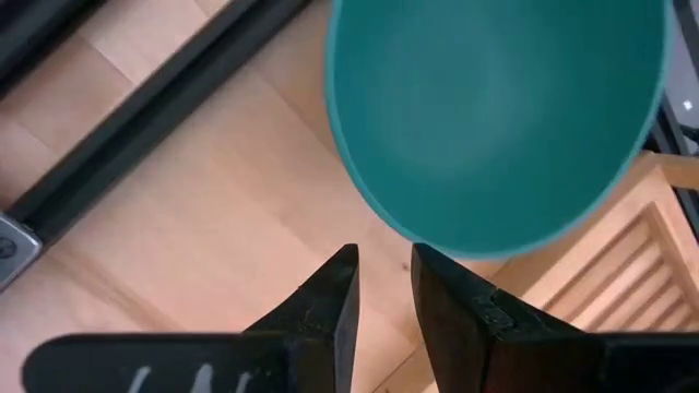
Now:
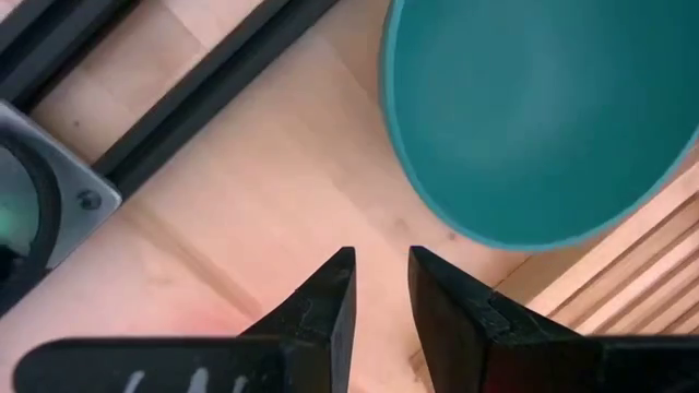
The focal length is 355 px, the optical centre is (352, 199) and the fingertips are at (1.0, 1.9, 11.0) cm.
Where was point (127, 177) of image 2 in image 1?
[49, 221]
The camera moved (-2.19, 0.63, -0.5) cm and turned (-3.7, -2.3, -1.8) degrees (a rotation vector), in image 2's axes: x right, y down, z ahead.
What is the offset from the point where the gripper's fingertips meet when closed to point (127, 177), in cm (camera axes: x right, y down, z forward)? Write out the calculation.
Same point in image 1: (49, 221)
Lens distortion: small
Without the rotation = (49, 221) rotated by (3.7, 2.3, 1.8) degrees = (73, 189)
Shift in x = 73 − 127 = -54 px
Pixels from centre = 73 − 352 = -279 px
Depth = (focal length × move right − pixels from centre × move ahead) / shift = (355 × (-2.19) − (-279) × (-0.5)) / (-54) = (-777.45 − 139.5) / (-54) = -916.95 / (-54) = 17.0 cm
Right of the camera = (x − centre x) × depth / focal length = (127 − 352) × 17.0 / 355 = -10.8 cm
Down from the camera = (y − centre y) × depth / focal length = (177 − 199) × 17.0 / 355 = -1.1 cm
Offset = (right, down, depth) − fingertips = (-10.8, -1.1, 17.0) − (1.0, 1.9, 11.0) = (-11.8, -3.0, 6.0) cm
If I closed now, would that point be between the fingertips? no
